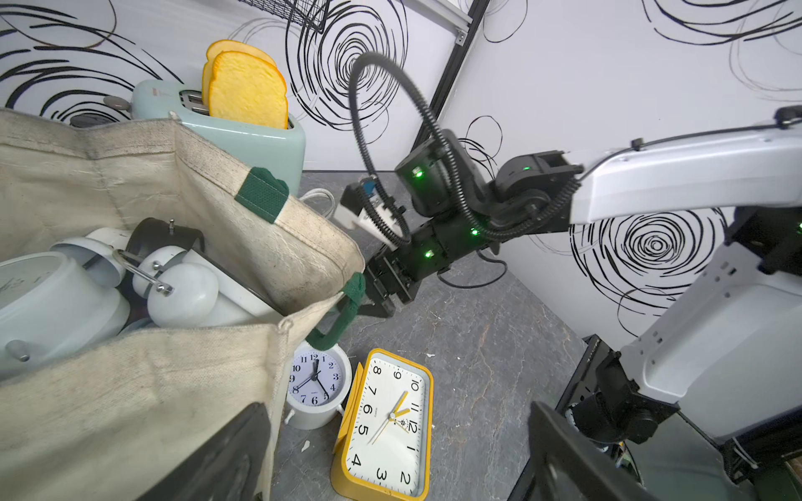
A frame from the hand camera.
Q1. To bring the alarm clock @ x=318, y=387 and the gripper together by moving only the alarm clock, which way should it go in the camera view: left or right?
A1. right

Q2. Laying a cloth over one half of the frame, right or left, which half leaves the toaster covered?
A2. left

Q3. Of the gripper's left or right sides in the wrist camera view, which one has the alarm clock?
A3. left

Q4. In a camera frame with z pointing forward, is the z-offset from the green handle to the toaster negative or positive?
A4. positive

